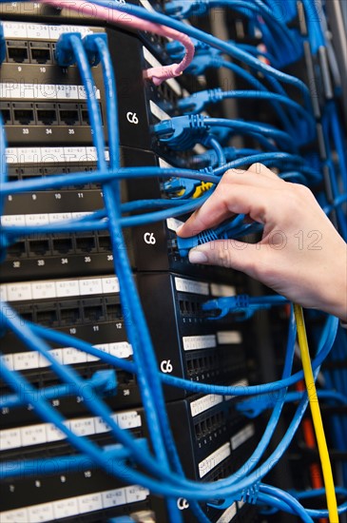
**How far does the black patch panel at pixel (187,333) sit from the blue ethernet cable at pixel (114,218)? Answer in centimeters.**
14.4 cm.

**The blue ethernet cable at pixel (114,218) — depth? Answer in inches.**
21.0 in.

